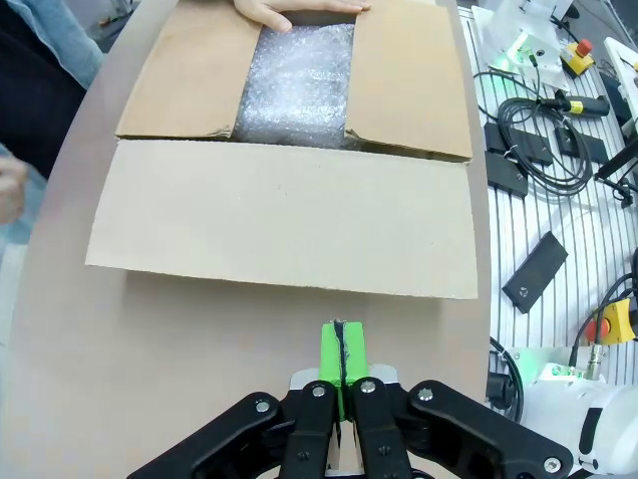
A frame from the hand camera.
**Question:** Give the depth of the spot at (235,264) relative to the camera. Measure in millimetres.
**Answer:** Somewhere near 266 millimetres.

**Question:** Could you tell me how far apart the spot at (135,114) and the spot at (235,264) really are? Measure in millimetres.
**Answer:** They're about 196 millimetres apart.

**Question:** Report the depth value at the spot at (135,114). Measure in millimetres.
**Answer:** It's roughly 319 millimetres from the lens.

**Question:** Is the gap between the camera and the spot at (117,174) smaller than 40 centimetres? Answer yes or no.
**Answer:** yes

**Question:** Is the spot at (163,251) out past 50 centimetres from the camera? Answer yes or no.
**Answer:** no

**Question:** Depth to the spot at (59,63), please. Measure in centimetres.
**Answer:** Somewhere near 41.0 centimetres.

